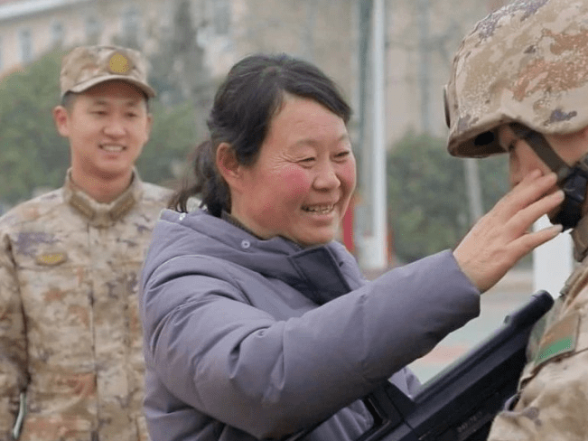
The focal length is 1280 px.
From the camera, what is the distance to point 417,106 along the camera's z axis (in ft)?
152

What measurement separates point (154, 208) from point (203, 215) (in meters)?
1.88

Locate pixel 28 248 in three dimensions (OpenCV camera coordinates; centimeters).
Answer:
(-80, 8, 386)

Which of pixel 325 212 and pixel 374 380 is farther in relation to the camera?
pixel 325 212

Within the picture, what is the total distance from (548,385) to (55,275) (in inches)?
96.4

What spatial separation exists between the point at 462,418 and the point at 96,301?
6.98ft

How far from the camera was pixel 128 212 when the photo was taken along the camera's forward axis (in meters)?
4.05

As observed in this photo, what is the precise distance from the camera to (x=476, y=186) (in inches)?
1102

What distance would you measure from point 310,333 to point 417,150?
2894 centimetres

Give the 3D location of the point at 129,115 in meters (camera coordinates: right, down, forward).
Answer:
(-0.53, -0.34, 4.12)

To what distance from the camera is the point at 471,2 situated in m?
41.7

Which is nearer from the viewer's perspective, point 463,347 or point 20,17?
point 463,347

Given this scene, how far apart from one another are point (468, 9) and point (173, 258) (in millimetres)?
39482

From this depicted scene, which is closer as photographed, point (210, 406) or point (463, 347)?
point (210, 406)

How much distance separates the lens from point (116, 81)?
4097 millimetres

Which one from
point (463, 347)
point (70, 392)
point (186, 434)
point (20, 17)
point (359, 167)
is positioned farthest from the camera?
point (20, 17)

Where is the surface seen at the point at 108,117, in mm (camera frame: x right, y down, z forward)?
(-589, -326, 4076)

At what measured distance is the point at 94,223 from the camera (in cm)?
399

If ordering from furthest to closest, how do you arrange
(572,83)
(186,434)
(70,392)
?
(70,392)
(186,434)
(572,83)

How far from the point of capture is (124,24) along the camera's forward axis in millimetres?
46878

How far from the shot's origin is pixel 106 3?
122ft

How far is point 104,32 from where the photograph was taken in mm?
44150

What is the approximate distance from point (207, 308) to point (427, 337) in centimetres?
35
